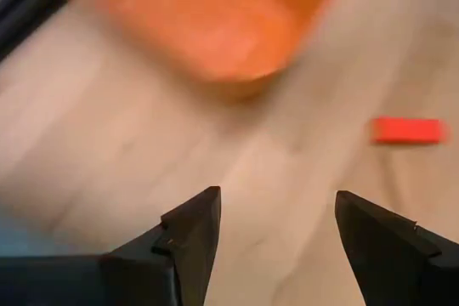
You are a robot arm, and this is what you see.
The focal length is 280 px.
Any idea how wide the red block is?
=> 2.4 cm wide.
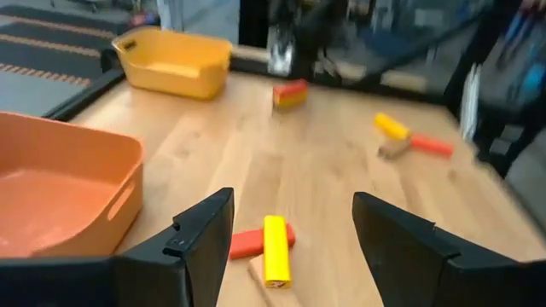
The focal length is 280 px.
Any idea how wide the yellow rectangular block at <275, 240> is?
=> 2.4 cm wide.
